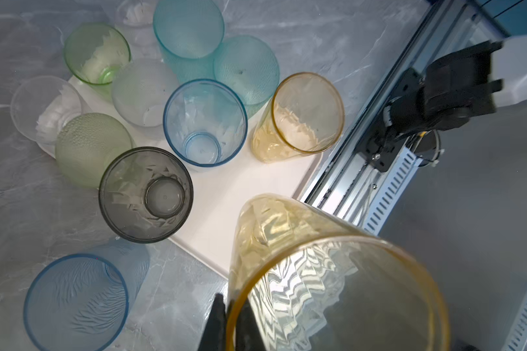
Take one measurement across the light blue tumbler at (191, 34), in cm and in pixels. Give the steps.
Real size ≈ 7.5 cm
Opposite edges: (158, 40), (224, 30)
Apparent size = sqrt((224 - 158)^2 + (40 - 30)^2) = 67 px
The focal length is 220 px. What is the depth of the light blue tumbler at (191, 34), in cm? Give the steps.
Distance = focal length * real size / apparent size = 220 * 7.5 / 67 = 24.6 cm
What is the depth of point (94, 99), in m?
0.334
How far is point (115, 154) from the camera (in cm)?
23.8
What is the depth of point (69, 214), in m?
0.319
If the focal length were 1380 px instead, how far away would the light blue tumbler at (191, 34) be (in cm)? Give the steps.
Distance = focal length * real size / apparent size = 1380 * 7.5 / 67 = 154.5 cm
